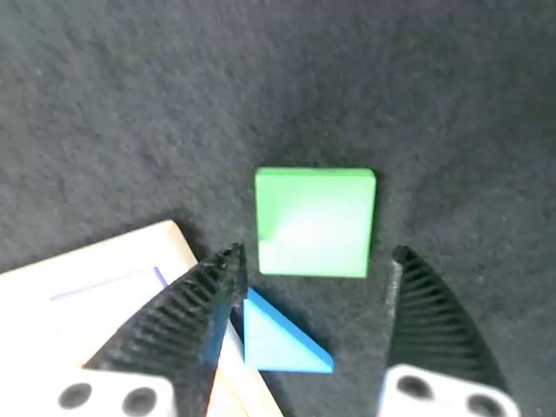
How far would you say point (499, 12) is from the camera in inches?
3.95

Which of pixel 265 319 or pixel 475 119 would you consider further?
pixel 265 319

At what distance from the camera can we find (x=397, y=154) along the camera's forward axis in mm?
119

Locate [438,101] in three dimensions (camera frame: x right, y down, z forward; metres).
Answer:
(0.047, -0.029, 0.111)

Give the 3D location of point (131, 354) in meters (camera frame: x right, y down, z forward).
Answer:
(-0.030, 0.033, 0.085)

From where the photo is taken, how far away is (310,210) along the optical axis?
12.0cm

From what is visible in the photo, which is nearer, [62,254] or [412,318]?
[412,318]

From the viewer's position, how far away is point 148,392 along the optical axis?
0.246ft

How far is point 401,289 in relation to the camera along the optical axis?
104 mm

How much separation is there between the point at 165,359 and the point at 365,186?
0.230 ft

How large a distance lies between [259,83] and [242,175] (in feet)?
0.096

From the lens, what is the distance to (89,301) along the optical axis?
0.147 metres

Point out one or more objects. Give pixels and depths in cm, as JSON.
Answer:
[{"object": "blue triangle", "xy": [278, 340], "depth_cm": 14.7}, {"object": "green square", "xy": [314, 221], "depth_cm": 12.2}]

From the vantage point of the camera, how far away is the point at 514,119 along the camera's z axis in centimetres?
11.2

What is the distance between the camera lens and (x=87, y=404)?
7.2 cm

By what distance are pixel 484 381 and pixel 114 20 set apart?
12.3 cm

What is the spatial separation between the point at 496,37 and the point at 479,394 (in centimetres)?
8.6

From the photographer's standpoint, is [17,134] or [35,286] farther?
[35,286]
